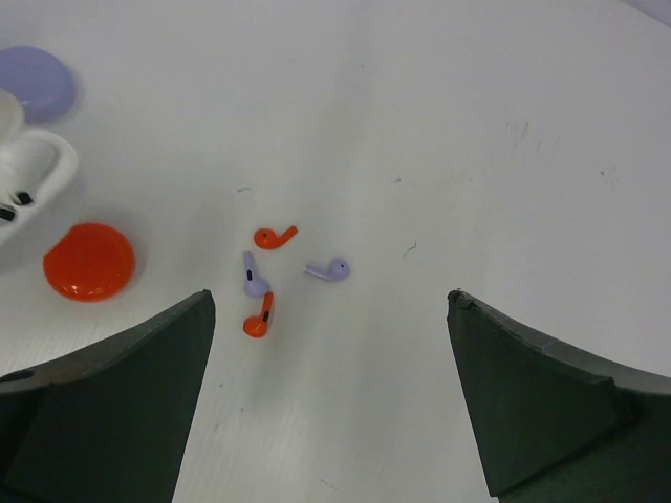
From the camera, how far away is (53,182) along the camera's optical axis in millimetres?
118

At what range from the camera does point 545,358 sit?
0.09m

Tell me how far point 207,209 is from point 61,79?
12.2 cm

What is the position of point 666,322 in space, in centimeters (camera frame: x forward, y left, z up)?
(38.2, -31.2, -6.5)

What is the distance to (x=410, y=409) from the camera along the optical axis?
0.29m

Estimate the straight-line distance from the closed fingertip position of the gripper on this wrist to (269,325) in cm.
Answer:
14.2

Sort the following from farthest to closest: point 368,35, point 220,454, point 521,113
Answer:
point 521,113 > point 368,35 > point 220,454

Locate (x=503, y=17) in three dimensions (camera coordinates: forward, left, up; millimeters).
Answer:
(417, -174, 243)

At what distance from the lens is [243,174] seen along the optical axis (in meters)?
0.30

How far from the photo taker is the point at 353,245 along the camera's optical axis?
0.31 m

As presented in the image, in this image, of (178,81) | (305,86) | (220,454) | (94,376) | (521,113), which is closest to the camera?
(94,376)

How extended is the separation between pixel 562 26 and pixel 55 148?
50.7cm

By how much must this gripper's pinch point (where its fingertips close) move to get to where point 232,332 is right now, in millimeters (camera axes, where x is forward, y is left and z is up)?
(123, 67, -37)

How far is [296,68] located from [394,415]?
0.28 m

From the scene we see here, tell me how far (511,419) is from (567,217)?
1.112 feet

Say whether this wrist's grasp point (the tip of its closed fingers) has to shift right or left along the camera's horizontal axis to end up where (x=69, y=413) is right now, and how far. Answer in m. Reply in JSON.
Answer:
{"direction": "left", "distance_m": 0.042}

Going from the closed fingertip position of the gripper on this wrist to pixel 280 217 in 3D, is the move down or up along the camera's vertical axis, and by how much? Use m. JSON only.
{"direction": "up", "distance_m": 0.043}

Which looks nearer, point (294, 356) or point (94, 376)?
point (94, 376)

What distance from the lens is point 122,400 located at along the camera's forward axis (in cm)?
8.4

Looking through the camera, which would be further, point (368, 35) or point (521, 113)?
point (521, 113)

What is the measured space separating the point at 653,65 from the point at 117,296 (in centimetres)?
60.0

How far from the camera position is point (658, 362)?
368mm

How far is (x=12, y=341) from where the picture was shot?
0.24m

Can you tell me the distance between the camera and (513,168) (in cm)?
37.4

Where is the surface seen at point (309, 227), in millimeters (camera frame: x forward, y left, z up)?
(305, 19, 19)

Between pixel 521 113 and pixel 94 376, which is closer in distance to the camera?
pixel 94 376

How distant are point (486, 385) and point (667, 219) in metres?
0.43
